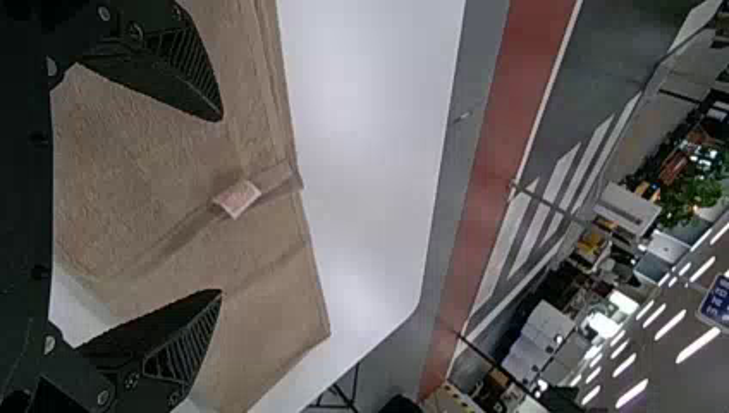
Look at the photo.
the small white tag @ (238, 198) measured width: 3 centimetres
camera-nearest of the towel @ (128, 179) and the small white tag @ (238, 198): The towel
